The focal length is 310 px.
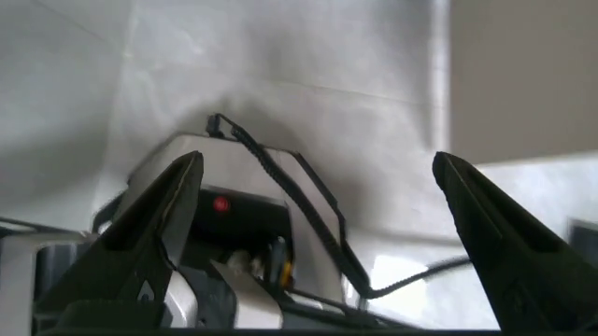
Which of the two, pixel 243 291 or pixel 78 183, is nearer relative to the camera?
pixel 243 291

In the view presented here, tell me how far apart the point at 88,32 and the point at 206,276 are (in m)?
0.695

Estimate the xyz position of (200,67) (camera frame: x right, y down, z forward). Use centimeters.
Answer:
(-26.3, -27.3, 83.7)

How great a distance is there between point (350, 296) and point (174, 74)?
0.719 metres

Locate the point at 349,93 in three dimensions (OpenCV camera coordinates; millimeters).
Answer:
(135, -187, 780)

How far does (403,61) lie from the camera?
76.2 cm

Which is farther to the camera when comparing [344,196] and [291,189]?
[344,196]

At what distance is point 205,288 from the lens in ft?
1.203

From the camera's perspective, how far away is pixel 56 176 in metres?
0.750

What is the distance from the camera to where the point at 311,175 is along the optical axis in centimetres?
55.4

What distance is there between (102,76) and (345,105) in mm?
631

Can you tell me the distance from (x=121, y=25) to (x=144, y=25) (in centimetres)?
6.5

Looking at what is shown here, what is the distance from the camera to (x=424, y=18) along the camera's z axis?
755mm

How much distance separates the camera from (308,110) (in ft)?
2.601

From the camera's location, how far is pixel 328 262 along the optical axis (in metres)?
0.545

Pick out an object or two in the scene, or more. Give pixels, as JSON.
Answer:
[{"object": "open door", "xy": [523, 76]}]

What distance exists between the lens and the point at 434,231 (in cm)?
72.8

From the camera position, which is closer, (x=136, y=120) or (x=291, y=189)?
(x=291, y=189)
